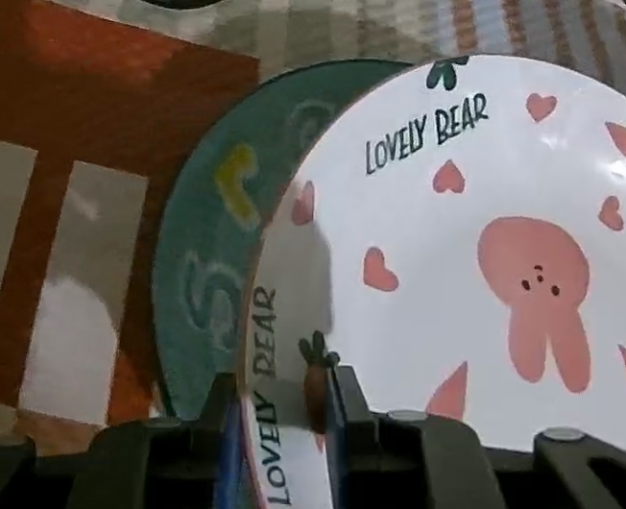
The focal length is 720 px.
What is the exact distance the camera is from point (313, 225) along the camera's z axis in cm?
17.8

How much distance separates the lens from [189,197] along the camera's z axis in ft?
0.691

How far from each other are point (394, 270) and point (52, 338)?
106mm

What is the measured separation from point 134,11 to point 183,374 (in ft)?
0.545

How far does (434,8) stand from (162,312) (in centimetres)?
24.3

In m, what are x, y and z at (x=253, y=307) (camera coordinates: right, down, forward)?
(-0.013, 0.011, 0.153)

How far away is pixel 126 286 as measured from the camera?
23.0 centimetres

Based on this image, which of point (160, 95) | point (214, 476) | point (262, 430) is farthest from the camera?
point (160, 95)

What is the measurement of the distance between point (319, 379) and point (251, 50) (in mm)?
175

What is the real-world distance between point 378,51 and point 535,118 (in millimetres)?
123

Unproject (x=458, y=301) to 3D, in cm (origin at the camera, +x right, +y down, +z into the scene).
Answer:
(4.2, 1.3, 20.3)

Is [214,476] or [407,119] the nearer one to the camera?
[214,476]

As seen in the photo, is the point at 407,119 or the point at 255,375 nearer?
the point at 255,375

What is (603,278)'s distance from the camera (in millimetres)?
224

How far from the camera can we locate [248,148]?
227mm

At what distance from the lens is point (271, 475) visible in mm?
140

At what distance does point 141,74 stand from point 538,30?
0.235 m

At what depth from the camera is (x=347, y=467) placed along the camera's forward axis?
4.32 inches

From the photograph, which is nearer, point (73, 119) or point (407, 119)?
point (407, 119)

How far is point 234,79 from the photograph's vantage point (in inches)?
11.27

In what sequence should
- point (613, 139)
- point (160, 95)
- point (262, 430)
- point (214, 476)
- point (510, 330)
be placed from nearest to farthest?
point (214, 476) < point (262, 430) < point (510, 330) < point (613, 139) < point (160, 95)

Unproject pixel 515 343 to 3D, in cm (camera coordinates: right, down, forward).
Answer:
(6.0, 2.6, 20.5)

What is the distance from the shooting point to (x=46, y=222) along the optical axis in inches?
8.92
